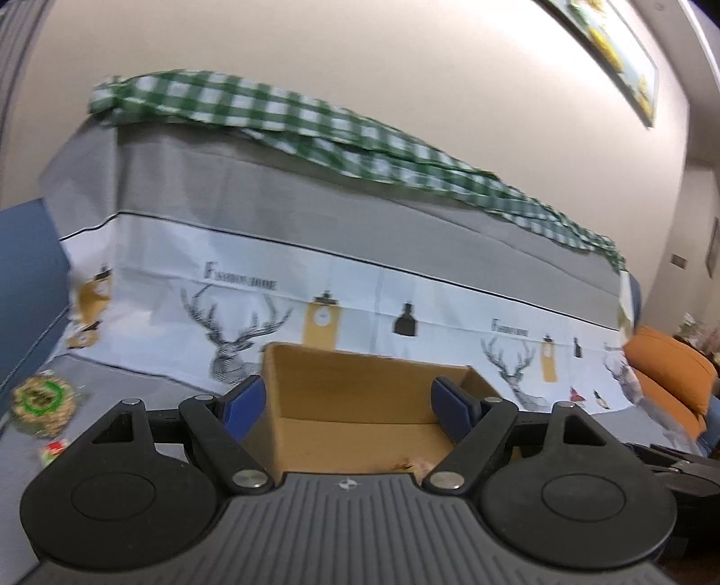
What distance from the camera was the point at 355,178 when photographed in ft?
1.87

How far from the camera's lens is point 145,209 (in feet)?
1.46

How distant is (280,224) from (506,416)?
51.6 cm

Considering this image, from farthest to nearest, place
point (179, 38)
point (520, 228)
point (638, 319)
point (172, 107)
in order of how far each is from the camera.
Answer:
point (638, 319)
point (520, 228)
point (179, 38)
point (172, 107)

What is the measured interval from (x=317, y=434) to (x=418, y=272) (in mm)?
391

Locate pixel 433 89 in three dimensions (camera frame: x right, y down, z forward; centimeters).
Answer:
(20.6, -53.1, 69.6)

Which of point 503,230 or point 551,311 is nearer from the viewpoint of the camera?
point 503,230

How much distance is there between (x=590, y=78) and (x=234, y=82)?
1.24 metres

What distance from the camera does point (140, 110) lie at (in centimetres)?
38.4

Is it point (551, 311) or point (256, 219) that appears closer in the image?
point (256, 219)

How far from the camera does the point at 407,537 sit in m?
0.05

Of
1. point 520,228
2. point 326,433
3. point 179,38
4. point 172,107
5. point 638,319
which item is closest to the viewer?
point 326,433

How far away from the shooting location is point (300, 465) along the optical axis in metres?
0.31

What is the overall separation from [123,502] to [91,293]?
1.626 feet

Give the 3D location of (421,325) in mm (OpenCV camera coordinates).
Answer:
(140, 45, 648)

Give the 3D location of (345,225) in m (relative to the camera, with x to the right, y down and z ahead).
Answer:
(-0.009, -0.136, 0.583)

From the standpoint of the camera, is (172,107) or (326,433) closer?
(326,433)

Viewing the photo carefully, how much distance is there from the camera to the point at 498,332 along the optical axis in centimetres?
71.6

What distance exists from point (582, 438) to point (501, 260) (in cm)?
72.5

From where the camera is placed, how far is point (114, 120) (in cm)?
37.5

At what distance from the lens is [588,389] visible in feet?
2.55

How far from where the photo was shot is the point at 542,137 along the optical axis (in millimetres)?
821

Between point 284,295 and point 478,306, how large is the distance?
0.42 m
